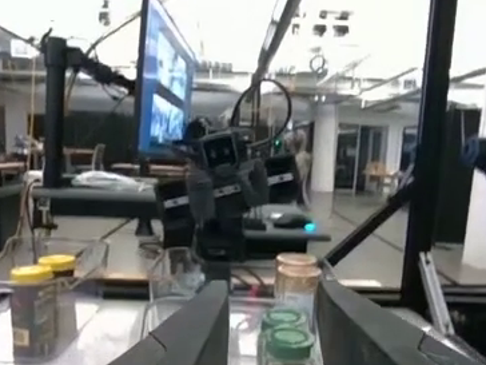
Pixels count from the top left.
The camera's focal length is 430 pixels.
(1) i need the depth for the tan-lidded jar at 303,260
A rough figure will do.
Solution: 62 cm, roughly.
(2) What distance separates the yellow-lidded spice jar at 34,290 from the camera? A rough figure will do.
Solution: Its depth is about 53 cm.
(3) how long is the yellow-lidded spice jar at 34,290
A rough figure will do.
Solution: Probably 12 cm.
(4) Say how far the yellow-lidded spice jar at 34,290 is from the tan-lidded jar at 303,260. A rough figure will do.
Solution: About 36 cm apart.
